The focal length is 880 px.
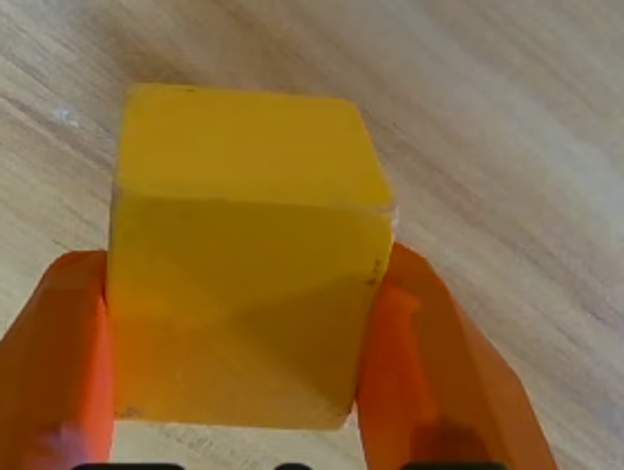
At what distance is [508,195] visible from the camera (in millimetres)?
195

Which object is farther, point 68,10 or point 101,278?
point 68,10

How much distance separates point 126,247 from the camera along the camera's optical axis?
0.121 meters

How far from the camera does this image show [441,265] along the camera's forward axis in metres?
0.203

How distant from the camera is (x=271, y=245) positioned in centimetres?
12.3

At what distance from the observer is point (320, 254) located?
4.91 inches

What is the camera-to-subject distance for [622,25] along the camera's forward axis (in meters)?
0.176

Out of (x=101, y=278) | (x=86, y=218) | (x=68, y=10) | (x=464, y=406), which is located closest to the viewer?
(x=464, y=406)

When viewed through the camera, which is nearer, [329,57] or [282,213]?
[282,213]

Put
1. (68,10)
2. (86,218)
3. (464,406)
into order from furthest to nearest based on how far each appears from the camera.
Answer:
(86,218)
(68,10)
(464,406)

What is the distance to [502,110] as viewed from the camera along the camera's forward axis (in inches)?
7.19

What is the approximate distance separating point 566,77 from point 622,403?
98 mm

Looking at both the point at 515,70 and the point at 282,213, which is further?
the point at 515,70

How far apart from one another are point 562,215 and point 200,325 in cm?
10.1

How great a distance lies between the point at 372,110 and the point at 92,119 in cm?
5.6

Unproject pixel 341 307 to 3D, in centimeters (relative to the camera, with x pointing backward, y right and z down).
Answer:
(-13.0, 0.4, 1.1)

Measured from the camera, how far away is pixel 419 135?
0.602ft

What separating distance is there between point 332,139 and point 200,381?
0.042m

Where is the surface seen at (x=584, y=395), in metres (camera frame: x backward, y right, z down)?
(-0.233, 0.068, 0.041)

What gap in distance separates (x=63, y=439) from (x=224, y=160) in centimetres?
4.6

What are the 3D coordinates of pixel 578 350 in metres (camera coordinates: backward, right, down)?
(-0.224, 0.064, 0.028)

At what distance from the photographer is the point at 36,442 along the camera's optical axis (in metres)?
0.097
